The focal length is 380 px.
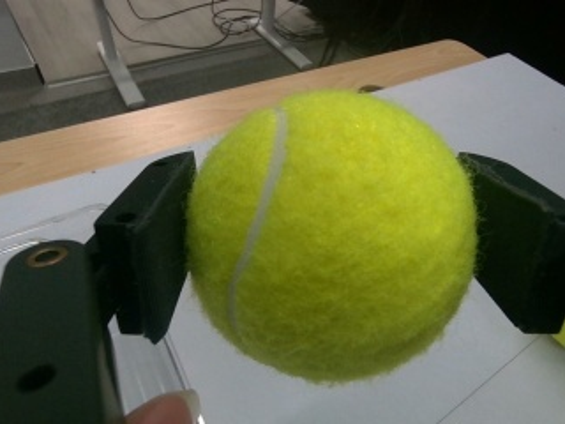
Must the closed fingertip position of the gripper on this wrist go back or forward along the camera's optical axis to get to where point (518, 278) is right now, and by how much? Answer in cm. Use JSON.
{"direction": "back", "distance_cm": 2.4}

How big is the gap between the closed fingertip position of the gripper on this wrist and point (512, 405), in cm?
22.3

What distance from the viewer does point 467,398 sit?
23.3 centimetres

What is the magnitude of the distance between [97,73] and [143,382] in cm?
176.2

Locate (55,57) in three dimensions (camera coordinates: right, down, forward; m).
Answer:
(-0.998, -0.682, 1.725)

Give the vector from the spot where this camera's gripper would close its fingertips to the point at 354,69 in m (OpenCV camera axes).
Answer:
(0.093, -0.198, 0.434)

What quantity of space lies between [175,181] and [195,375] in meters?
0.175

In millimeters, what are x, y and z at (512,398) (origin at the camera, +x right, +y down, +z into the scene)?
(147, 119, 235)

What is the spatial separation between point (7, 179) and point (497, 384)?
0.426 metres

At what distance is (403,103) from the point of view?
0.449m

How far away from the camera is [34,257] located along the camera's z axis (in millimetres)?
75

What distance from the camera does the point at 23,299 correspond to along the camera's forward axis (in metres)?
0.064

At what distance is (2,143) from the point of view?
0.384 meters

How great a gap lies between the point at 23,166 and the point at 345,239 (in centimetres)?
39.1

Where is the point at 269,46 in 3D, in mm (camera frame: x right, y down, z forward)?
(-67, -857, 1991)

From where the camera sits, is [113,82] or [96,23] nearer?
[113,82]

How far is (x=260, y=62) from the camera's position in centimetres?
188.0

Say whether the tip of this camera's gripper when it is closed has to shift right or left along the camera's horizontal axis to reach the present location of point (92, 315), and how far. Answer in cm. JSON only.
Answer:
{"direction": "left", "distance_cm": 4.0}

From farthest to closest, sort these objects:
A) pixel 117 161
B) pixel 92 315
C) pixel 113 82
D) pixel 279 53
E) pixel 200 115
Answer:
1. pixel 279 53
2. pixel 113 82
3. pixel 200 115
4. pixel 117 161
5. pixel 92 315

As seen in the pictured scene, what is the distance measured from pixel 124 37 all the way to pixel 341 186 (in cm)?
215.7

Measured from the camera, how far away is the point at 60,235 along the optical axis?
0.290 meters

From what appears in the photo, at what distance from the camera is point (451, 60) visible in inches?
23.17

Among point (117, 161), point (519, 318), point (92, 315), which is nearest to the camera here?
point (92, 315)

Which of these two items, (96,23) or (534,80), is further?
(96,23)

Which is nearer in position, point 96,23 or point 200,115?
point 200,115

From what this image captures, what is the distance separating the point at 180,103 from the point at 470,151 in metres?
0.329

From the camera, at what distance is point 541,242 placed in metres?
0.076
